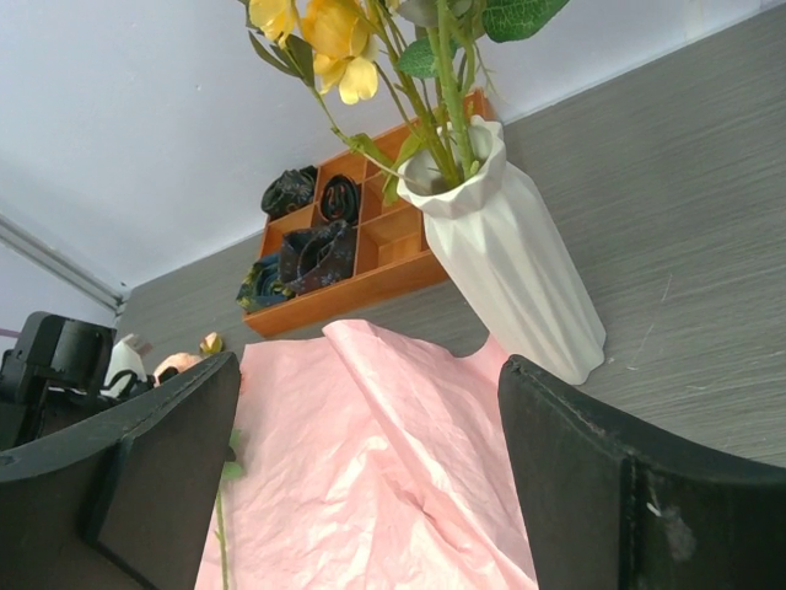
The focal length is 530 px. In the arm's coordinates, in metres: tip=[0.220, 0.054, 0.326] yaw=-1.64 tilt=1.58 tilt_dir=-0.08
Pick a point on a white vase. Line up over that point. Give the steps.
White vase: at (491, 234)
Where the gripper would land: (617, 588)
Offset right in the picture ≈ 0.015 m (as if seen from straight overhead; perspective puts the point's pixel left of the landing spot)
Offset up in the picture ≈ 0.153 m
Picture right, in the arm's axes = (cos(yaw), sin(yaw)) = (cos(-1.64), sin(-1.64)) = (-0.069, -0.998)
Picture up, in the arm's axes = (-sin(yaw), cos(yaw)) = (0.998, -0.069)
Move = offset right × picture right + offset up × picture up = 0.015 × (-0.069, -0.998) + 0.153 × (0.998, -0.069) = (0.152, -0.026) m
New position = tip + move = (0.220, 0.054) + (0.152, -0.026) = (0.372, 0.028) m
Distance to move = √(0.152² + (-0.026)²) = 0.154 m
Lined up already (within 0.02 m)? 0.154 ≥ 0.02, so no
